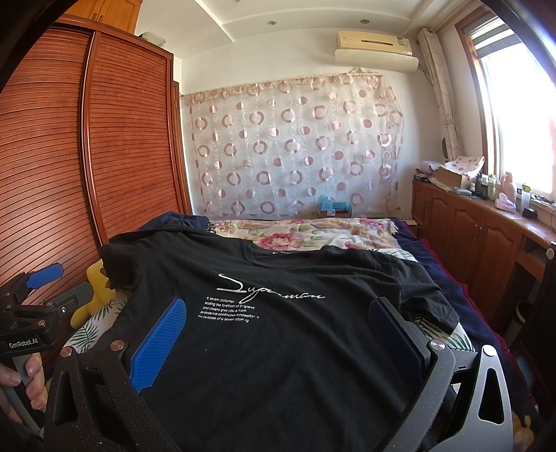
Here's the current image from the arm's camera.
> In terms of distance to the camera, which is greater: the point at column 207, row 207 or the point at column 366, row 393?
the point at column 207, row 207
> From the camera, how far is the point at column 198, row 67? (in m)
1.85 m
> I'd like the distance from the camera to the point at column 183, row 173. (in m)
2.09 m
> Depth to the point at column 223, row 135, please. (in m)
2.03 m
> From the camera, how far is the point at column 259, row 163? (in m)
2.06 m
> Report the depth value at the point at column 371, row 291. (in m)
0.32 m
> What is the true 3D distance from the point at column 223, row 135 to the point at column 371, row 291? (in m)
2.09 m
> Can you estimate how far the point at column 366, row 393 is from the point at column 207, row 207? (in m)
2.32 m
